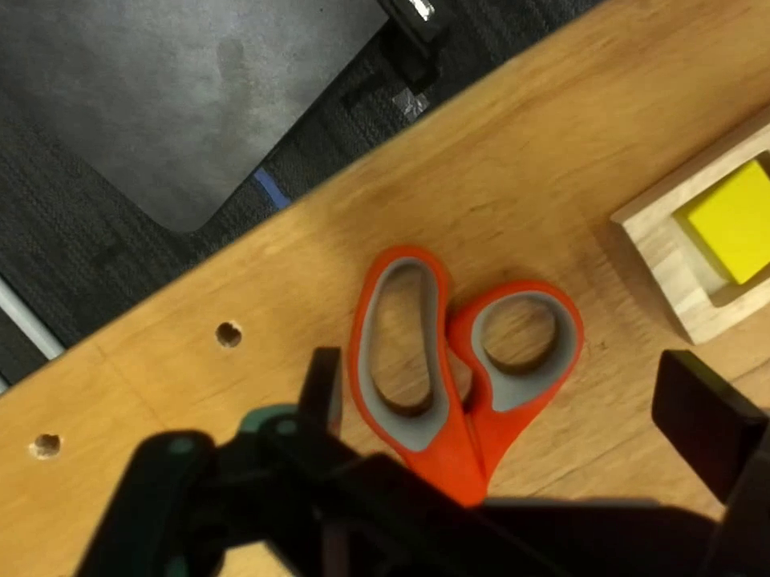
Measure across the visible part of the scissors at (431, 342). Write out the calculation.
True size ≈ 7.6 cm
Edge pixels: (361, 294), (536, 415)
Size in pixels = √((536 - 361)² + (415 - 294)²) = 213 px
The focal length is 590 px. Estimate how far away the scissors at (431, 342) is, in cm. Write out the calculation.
Distance from the camera = focal length · true size / size in pixels = 590 · 7.6 / 213 = 21.1 cm
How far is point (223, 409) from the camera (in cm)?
21.5
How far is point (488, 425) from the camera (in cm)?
21.1
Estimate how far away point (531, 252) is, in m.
0.205
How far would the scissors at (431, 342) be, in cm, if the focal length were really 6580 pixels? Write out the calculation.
Distance from the camera = focal length · true size / size in pixels = 6580 · 7.6 / 213 = 234.8 cm
